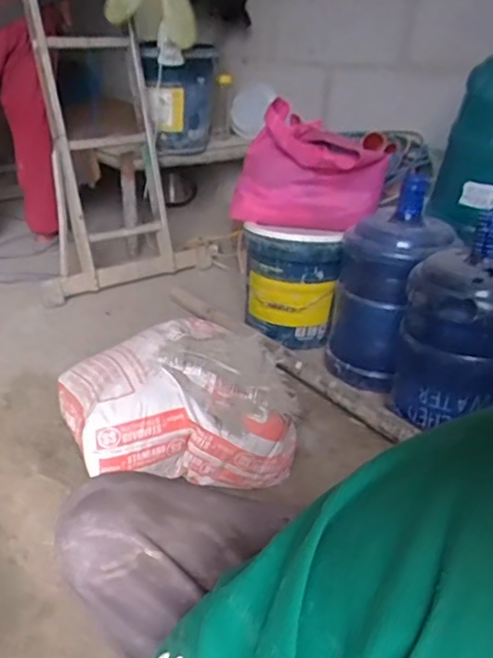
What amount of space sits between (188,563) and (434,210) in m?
1.22

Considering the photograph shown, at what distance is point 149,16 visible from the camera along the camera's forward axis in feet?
6.10

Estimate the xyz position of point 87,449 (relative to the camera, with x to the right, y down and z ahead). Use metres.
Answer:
(-0.276, 0.208, 0.954)

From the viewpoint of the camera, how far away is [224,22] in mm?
2214

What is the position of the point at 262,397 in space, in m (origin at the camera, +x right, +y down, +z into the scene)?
(0.028, 0.128, 1.063)

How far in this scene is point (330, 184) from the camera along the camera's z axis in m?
1.42

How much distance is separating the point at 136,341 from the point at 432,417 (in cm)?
60.8

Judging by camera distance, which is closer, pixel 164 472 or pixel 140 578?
pixel 140 578

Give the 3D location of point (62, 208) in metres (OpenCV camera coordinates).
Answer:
(-0.583, -0.374, 1.821)

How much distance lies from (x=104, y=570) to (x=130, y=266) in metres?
1.63

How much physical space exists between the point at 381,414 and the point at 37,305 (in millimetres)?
1103

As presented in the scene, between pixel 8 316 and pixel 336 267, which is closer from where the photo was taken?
pixel 336 267

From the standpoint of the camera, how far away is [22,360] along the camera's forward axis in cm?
150.1

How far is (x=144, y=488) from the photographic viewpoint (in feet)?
1.44

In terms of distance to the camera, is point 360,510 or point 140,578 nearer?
point 360,510

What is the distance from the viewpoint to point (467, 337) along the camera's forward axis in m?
1.08

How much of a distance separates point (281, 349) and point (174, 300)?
52.5 centimetres

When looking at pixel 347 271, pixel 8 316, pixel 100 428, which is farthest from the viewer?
pixel 8 316

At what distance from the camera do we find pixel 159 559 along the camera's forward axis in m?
0.40

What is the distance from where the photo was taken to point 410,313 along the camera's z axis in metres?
1.17

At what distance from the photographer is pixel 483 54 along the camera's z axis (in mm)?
1754

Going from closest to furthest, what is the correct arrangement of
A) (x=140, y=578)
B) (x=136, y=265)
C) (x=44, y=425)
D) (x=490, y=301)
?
(x=140, y=578) → (x=490, y=301) → (x=44, y=425) → (x=136, y=265)

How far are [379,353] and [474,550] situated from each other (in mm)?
1451
